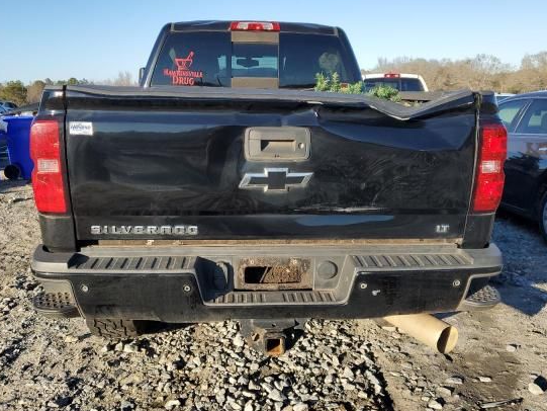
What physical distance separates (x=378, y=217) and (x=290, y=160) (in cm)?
58

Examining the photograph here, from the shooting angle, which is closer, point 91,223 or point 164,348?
point 91,223

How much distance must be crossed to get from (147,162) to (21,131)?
28.8ft

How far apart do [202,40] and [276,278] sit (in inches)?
104

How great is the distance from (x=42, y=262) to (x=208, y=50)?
262 cm

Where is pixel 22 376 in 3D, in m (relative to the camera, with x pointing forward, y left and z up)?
(2.83, 1.59, -1.08)

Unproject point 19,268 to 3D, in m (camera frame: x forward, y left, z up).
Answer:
(4.60, 2.61, -0.65)

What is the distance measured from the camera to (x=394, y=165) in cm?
234

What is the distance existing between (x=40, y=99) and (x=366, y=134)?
1647mm

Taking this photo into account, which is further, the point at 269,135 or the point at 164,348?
the point at 164,348

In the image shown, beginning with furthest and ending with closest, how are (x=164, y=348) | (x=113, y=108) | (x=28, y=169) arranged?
(x=28, y=169) > (x=164, y=348) > (x=113, y=108)

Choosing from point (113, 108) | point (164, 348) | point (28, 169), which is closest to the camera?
point (113, 108)

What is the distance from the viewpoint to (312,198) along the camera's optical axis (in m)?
2.32

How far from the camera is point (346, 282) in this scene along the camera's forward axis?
2354mm

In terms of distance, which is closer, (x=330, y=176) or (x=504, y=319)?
(x=330, y=176)

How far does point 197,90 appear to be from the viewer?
92.2 inches

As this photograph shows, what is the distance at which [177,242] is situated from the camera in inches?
92.6

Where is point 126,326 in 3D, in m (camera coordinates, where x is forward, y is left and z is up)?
(2.97, 0.98, -0.81)

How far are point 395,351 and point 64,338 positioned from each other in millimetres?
2414

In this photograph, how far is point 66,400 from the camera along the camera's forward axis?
2.61m

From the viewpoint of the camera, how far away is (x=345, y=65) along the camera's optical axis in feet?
14.1

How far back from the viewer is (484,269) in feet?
7.78

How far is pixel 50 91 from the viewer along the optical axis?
7.07ft
